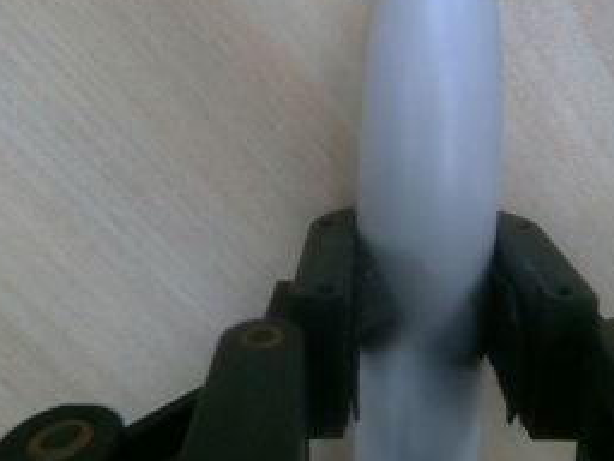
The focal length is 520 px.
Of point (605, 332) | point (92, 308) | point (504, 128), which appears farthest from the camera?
point (92, 308)

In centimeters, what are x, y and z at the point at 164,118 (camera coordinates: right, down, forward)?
(-2.9, -2.3, 11.0)

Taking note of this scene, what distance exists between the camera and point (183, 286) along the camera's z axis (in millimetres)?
123

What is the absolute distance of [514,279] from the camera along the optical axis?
0.079 metres

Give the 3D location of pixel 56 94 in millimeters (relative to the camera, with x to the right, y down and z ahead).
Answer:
(-50, -27, 110)

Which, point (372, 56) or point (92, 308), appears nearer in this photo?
point (372, 56)

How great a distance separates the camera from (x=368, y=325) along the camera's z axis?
0.084m

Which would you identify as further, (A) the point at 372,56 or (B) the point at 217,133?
(B) the point at 217,133

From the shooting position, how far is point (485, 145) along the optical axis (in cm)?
7.9

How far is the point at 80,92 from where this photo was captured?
0.110m

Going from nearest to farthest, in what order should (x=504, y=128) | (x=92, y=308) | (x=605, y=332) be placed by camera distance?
(x=605, y=332), (x=504, y=128), (x=92, y=308)

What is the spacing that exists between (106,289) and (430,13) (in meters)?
0.092

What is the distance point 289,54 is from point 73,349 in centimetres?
8.5

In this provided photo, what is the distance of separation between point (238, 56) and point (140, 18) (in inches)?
0.78

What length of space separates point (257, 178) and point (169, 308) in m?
0.037

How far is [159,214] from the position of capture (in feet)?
0.385

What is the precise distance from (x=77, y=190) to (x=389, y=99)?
72mm

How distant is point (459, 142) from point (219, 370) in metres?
0.047

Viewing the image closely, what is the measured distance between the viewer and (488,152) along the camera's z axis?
8.0 centimetres

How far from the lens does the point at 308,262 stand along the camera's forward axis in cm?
8.0

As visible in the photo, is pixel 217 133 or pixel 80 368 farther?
pixel 80 368

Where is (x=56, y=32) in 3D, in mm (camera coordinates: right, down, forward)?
(-48, -39, 106)

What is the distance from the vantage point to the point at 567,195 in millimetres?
109
